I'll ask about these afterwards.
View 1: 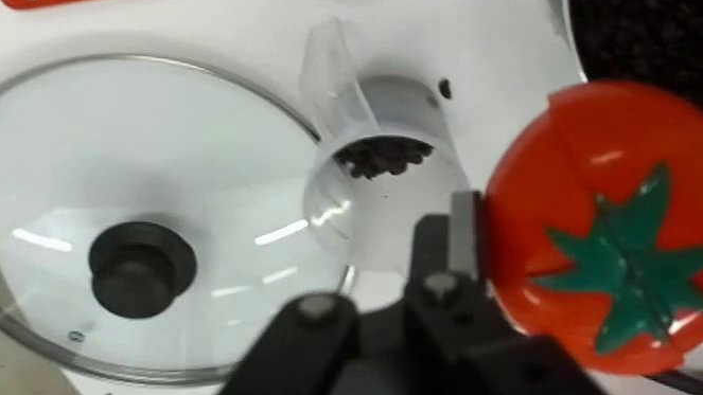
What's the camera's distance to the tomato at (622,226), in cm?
About 14 centimeters from the camera.
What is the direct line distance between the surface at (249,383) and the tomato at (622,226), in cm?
Roughly 7 centimeters in a straight line.
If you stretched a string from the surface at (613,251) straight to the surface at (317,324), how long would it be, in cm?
It's about 6 centimeters.
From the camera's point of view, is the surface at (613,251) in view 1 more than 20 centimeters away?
No
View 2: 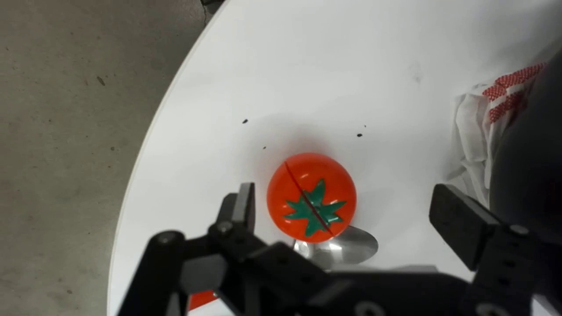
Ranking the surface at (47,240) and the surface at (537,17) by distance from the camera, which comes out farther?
I'd go with the surface at (47,240).
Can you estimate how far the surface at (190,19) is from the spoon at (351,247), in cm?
Straight line: 90 centimeters.
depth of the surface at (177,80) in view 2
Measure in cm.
21 centimeters, roughly.
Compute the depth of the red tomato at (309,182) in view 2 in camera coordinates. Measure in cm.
That's 19 centimeters.
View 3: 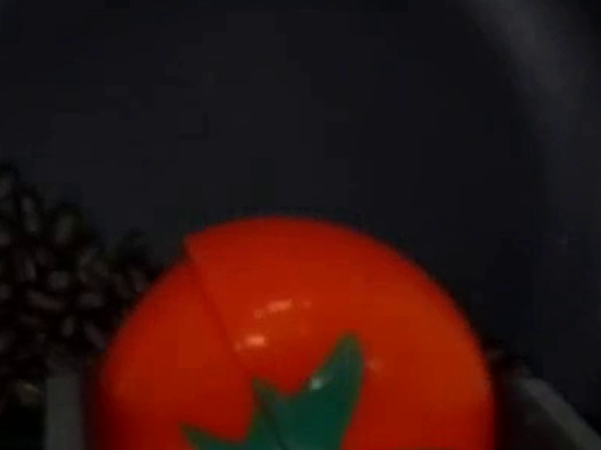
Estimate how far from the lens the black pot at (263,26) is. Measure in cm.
Approximately 29 centimeters.
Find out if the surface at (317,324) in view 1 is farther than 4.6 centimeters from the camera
Yes
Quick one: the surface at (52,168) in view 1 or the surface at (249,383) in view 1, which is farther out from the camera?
The surface at (52,168) in view 1, it's more distant.
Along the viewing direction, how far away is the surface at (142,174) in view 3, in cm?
29 centimeters or so.
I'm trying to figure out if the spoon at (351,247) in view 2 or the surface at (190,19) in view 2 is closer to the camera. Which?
The spoon at (351,247) in view 2.
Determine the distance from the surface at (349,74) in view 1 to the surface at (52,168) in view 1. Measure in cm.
Around 18 centimeters, point to point.
